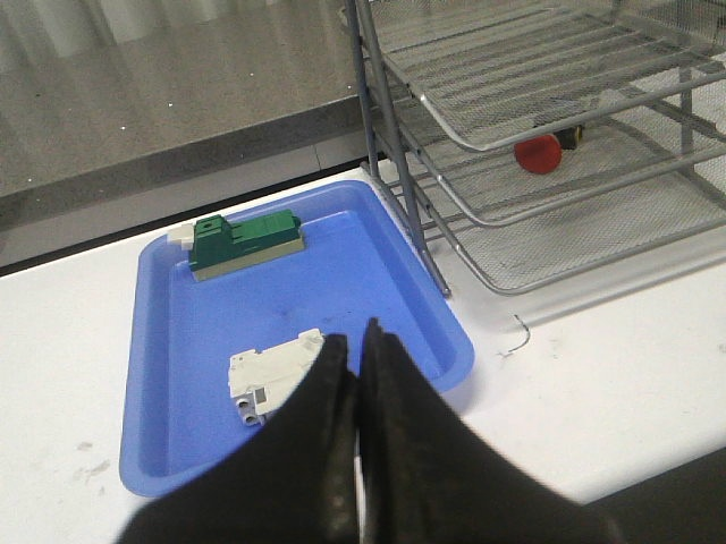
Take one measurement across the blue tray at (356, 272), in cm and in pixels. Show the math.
Physical span: about 25.8 cm
Edges: (128, 378), (424, 269)
Span in the image = sqrt((424 - 128)^2 + (378 - 269)^2) = 315 px
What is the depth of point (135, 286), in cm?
59.7
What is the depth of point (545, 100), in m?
0.425
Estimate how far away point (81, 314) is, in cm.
57.4
